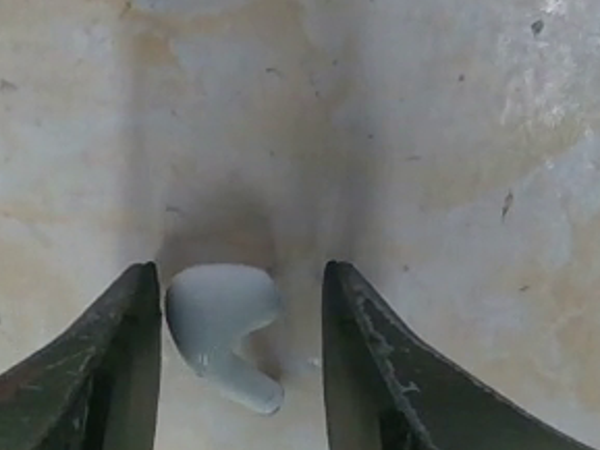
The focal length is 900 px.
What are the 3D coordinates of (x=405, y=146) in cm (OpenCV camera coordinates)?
(1.7, -1.3, 14.2)

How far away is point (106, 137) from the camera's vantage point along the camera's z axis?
5.62 inches

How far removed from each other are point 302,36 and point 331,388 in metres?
0.05

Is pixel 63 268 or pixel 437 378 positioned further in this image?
pixel 63 268

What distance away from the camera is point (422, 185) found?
0.476 ft

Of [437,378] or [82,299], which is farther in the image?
[82,299]

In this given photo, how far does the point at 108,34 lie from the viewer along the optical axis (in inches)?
5.32

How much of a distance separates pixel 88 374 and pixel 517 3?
8.2 cm

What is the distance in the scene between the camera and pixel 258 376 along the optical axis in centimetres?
15.9

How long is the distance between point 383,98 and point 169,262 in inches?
1.79

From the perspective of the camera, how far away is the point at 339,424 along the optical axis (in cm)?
12.0

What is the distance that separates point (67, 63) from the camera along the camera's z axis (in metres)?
0.14

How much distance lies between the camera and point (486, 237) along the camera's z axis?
0.488 ft

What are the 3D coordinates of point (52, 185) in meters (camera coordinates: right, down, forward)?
(-0.041, -0.007, 0.147)

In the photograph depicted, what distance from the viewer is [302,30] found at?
134 millimetres

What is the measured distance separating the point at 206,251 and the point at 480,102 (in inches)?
2.01

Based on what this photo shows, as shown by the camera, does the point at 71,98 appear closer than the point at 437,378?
No

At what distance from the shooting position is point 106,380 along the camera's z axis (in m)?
0.10

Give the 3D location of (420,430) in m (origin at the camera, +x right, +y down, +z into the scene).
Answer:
(0.011, 0.018, 0.083)

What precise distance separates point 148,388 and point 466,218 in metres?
0.06
